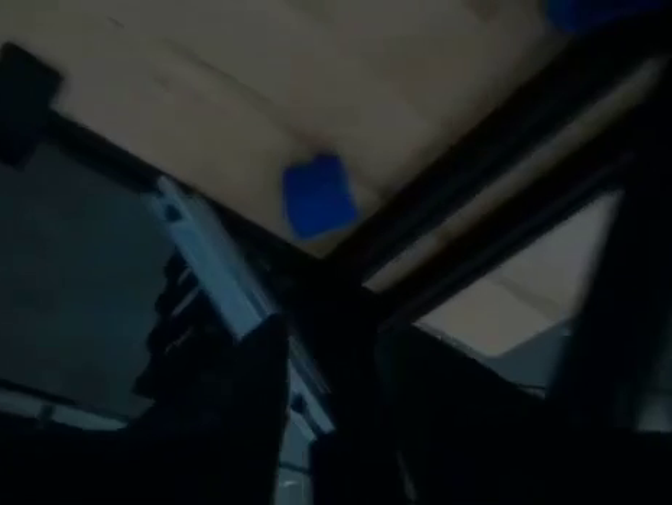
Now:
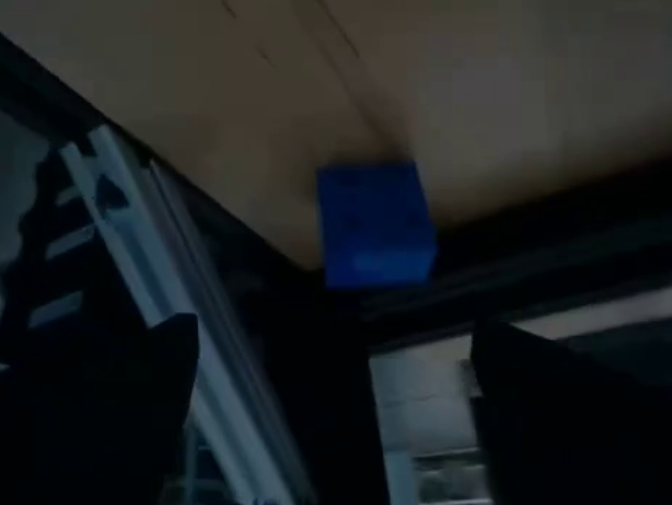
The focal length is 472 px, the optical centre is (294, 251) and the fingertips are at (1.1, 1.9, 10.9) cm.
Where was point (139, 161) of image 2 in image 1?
[185, 194]
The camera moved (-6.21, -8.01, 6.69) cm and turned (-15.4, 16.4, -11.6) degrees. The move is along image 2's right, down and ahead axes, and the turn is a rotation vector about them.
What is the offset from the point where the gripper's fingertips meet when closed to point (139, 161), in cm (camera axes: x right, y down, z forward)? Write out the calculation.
Match in image 1: (185, 194)
Lens distortion: small
With the camera's turn undone = (185, 194) rotated by (15.4, -16.4, 11.6) degrees = (43, 0)
Parallax in y = 0 - 161 = -161 px
Pixels from centre = 0 - 251 = -251 px
Depth = (focal length × move down - pixels from centre × move ahead) / parallax = (472 × (-8.01) - (-251) × 6.69) / (-161) = (-3780.72 - (-1679.19)) / (-161) = -2101.53 / (-161) = 13.1 cm
Right of the camera = (x - centre x) × depth / focal length = (139 - 294) × 13.1 / 472 = -4.3 cm
Down from the camera = (y - centre y) × depth / focal length = (161 - 251) × 13.1 / 472 = -2.5 cm
From the fingertips = (right, down, depth) - fingertips = (-4.3, -2.5, 13.1) - (1.1, 1.9, 10.9) = (-5.4, -4.4, 2.2) cm
Between the fingers? no
